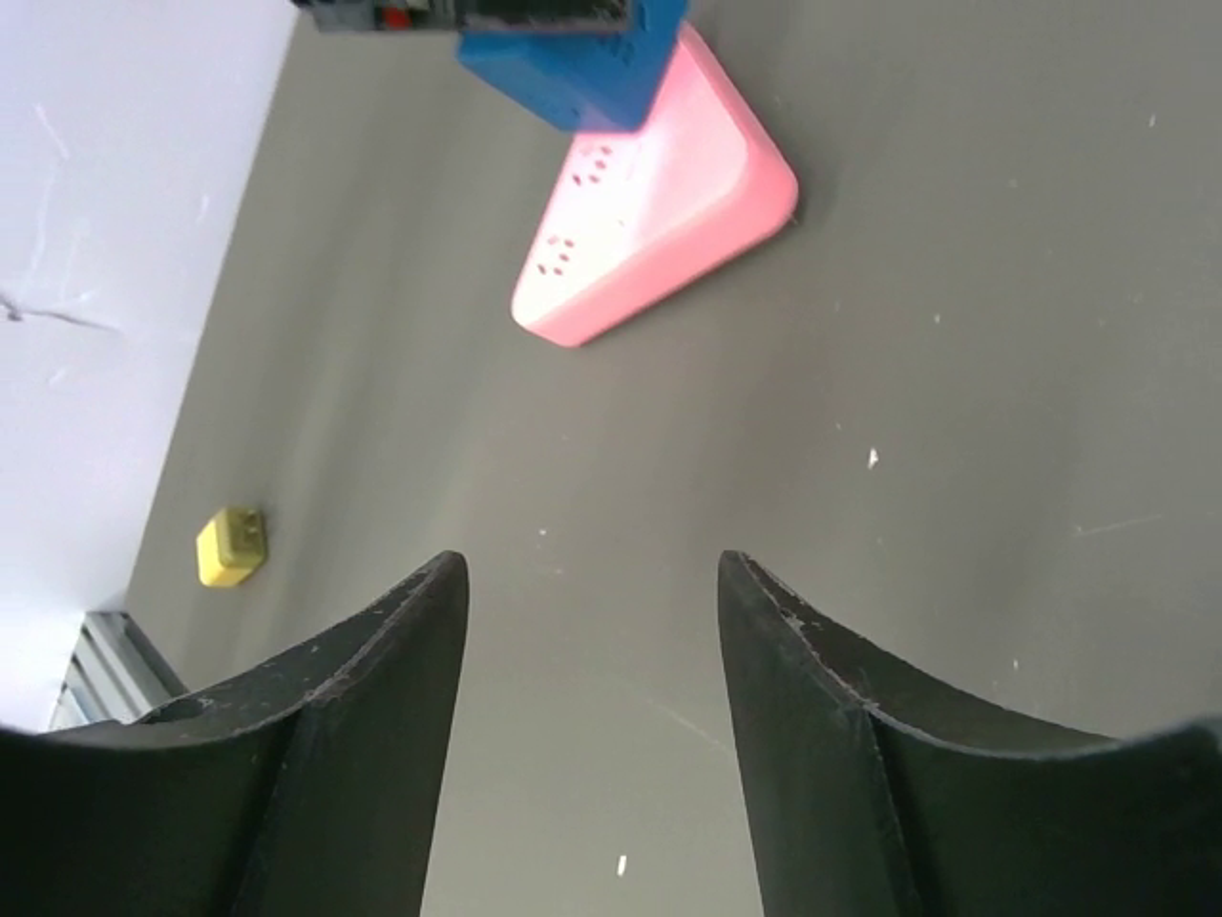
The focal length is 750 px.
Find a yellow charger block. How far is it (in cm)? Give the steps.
Position in the image: (231, 545)
Endpoints: (231, 507), (231, 585)
Span in the image = 585 - 507 = 78 px
Actual span ≈ 5.3 cm
Distance = focal length × actual span / span in the image = 750 × 5.3 / 78 = 51.0 cm
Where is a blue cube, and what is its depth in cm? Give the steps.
Position in the image: (579, 81)
Endpoints: (464, 65), (667, 65)
Span in the image = 667 - 464 = 203 px
Actual span ≈ 7.8 cm
Distance = focal length × actual span / span in the image = 750 × 7.8 / 203 = 28.8 cm
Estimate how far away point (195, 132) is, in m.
0.648
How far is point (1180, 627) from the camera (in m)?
0.200
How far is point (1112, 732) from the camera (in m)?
0.205
